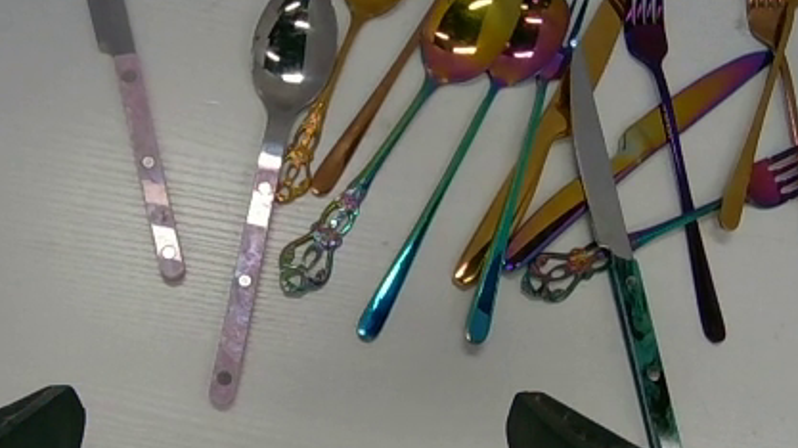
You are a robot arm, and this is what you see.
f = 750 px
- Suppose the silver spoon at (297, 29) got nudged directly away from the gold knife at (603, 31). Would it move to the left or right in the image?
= left
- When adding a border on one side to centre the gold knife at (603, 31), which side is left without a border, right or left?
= left
